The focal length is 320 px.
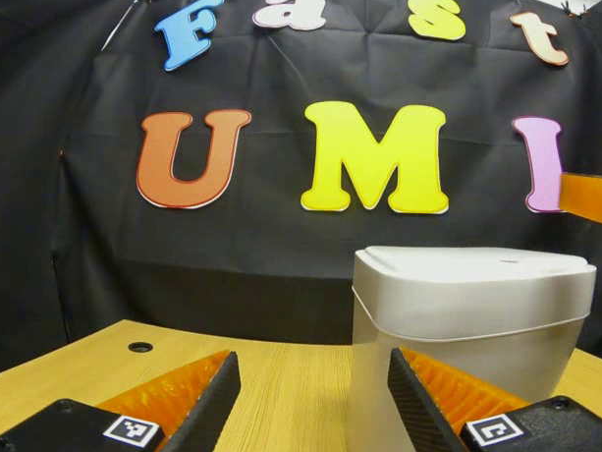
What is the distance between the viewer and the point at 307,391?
1.456ft

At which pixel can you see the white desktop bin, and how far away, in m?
[479,310], 0.165 m

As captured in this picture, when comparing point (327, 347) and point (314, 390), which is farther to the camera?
point (327, 347)

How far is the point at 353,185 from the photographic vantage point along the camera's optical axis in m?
0.663

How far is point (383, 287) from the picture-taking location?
19.6 cm

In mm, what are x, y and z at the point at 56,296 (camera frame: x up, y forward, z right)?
(-204, 603, -631)

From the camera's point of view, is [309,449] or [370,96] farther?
[370,96]

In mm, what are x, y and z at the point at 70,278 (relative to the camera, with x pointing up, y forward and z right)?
(-155, 644, -604)

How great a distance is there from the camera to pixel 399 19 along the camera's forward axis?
677mm

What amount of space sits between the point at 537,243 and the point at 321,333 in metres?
0.569

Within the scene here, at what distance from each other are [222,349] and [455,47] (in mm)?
1031

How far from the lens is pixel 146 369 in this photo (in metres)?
0.447

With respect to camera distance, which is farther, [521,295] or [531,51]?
[531,51]

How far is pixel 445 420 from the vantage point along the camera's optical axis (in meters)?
0.076

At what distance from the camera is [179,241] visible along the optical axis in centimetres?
67.6

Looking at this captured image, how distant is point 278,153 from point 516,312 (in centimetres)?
61.0

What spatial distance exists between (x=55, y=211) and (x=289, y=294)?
0.639m

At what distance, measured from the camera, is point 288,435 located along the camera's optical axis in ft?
1.056
